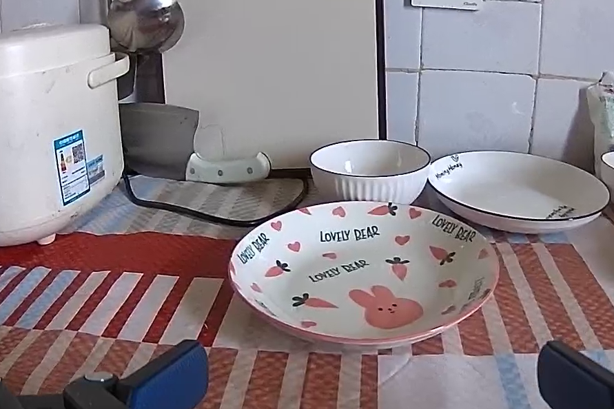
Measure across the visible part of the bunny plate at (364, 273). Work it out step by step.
Real span ≈ 19.2 cm
Edge pixels: (229, 276), (498, 276)
Apparent span = 498 - 229 = 269 px
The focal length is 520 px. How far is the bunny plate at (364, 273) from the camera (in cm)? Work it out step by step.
Depth = focal length · real span / apparent span = 520 · 19.2 / 269 = 37.1 cm
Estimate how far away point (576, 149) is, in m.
0.651
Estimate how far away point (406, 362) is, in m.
0.323
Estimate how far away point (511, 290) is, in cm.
39.8
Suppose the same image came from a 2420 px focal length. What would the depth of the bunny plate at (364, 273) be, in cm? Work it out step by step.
Depth = focal length · real span / apparent span = 2420 · 19.2 / 269 = 172.7 cm
